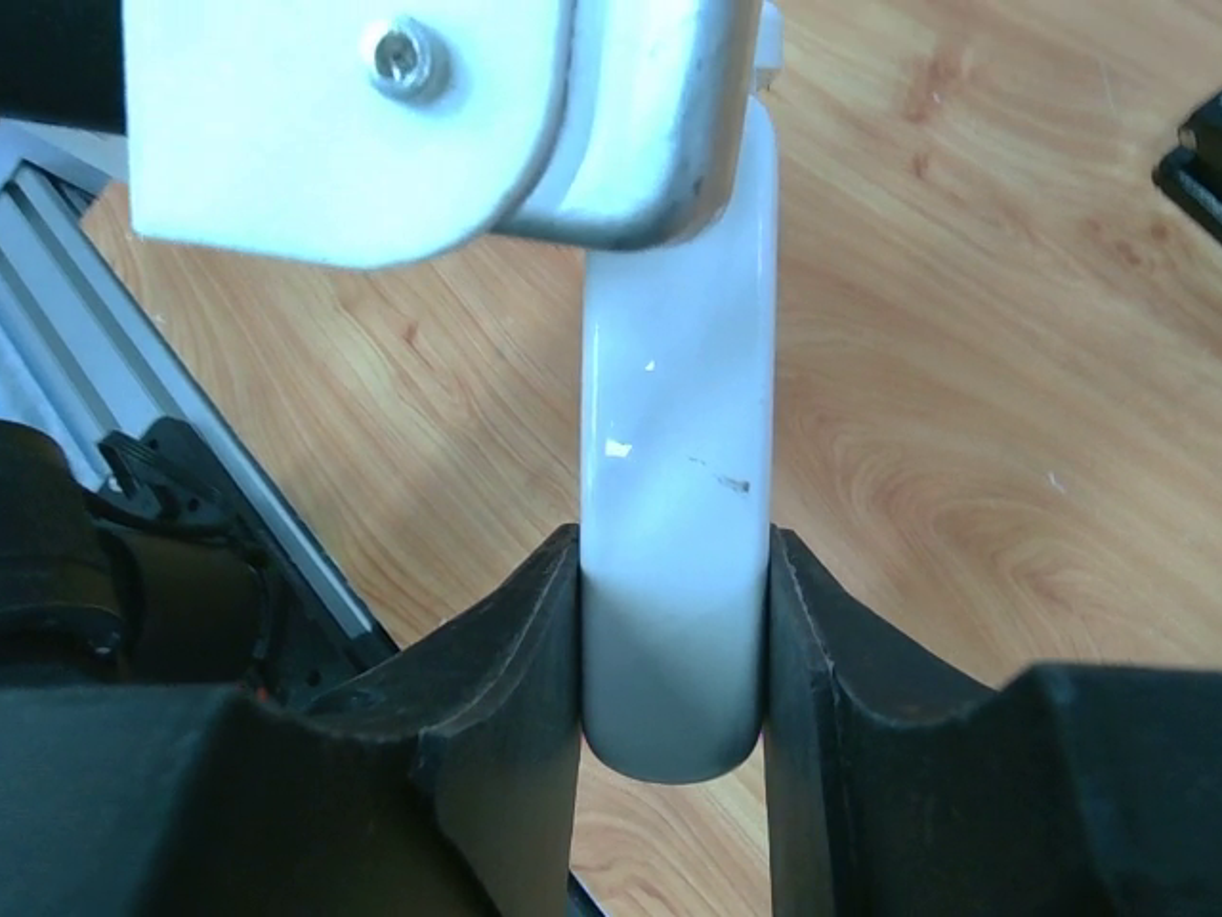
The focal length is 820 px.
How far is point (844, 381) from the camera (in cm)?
27.5
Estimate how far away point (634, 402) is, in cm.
11.5
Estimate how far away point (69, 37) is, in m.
0.106
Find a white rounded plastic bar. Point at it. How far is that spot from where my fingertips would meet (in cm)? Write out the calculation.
Where the fingertips would meet: at (636, 553), depth: about 14.9 cm
White rounded plastic bar: at (680, 297), depth: about 11.3 cm
Ahead = object depth - fingertip depth = 11.3 - 14.9 = -3.6 cm
Right of the fingertips: about 0.7 cm
Down from the fingertips: about -4.0 cm
Distance = sqrt(ahead^2 + right^2 + down^2) = sqrt((-3.6)^2 + 0.7^2 + (-4.0)^2) = 5.4 cm
